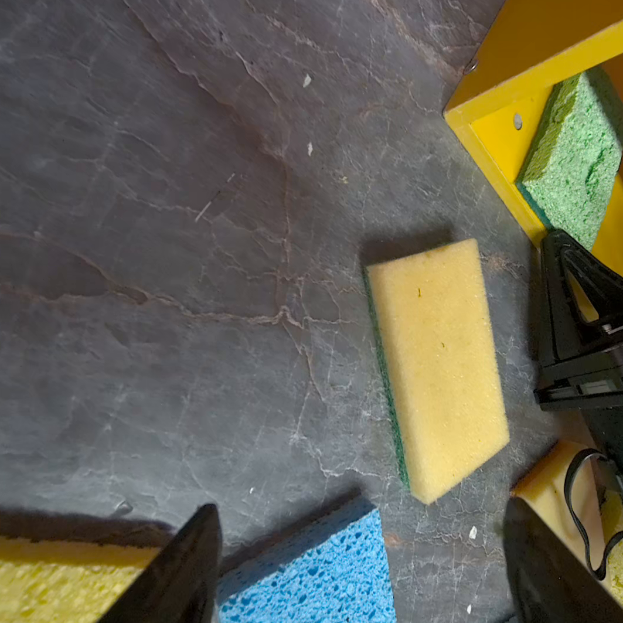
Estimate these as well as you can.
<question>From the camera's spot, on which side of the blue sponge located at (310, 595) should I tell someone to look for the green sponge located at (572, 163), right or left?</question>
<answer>Right</answer>
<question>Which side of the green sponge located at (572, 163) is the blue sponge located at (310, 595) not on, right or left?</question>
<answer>Right</answer>
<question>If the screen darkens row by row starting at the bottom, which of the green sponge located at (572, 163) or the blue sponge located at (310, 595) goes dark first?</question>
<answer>The blue sponge</answer>
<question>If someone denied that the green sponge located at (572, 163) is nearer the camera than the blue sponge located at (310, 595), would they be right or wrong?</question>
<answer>Right</answer>
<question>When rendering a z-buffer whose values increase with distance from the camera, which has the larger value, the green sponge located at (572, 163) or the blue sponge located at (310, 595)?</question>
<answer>The green sponge</answer>
